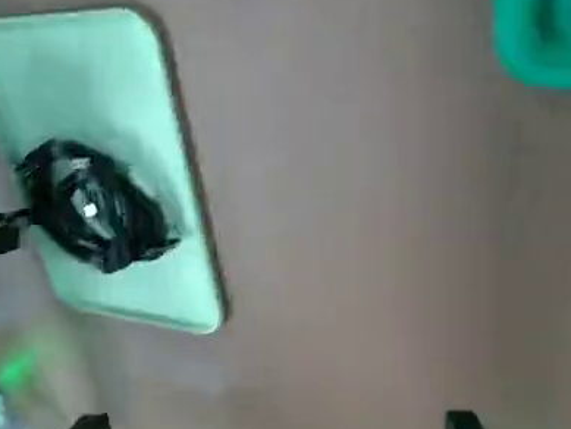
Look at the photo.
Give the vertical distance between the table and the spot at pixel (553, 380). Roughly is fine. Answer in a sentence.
It's 0 cm up.

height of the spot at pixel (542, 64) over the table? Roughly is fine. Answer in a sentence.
It's 2 cm up.

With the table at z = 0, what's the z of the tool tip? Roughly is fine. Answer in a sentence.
The tips are 35 cm up.

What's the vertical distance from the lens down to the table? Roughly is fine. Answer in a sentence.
It's 45 cm up.

